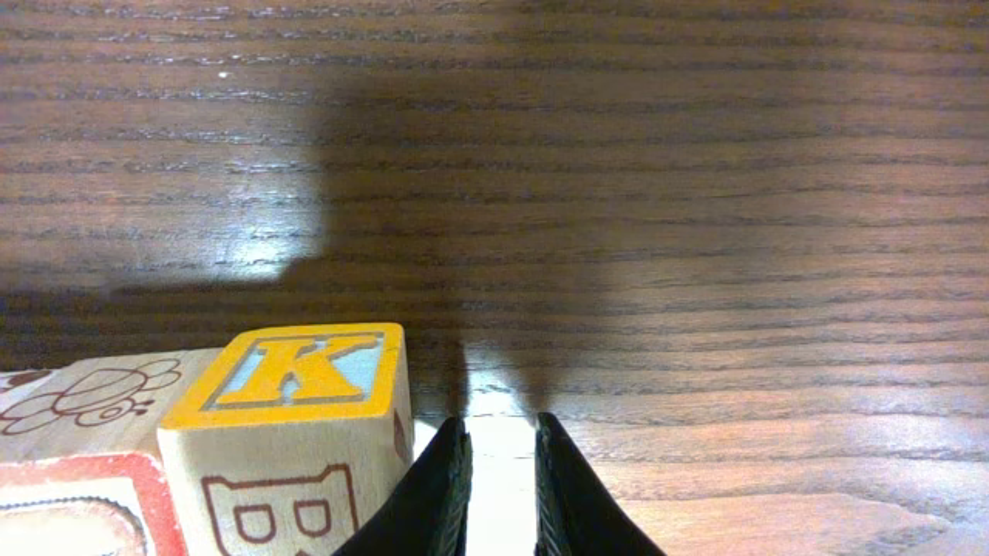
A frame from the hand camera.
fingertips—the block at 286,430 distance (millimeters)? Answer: 42 millimeters.
